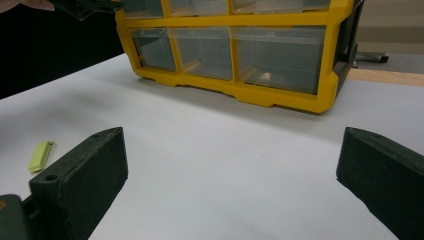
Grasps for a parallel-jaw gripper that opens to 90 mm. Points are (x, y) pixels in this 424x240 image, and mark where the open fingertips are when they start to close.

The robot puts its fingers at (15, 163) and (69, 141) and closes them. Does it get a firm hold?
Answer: Yes

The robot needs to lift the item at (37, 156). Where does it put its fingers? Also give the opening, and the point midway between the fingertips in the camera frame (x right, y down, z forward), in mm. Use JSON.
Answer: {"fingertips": [[26, 162], [56, 152]], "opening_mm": 36, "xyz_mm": [-221, 49, 281]}

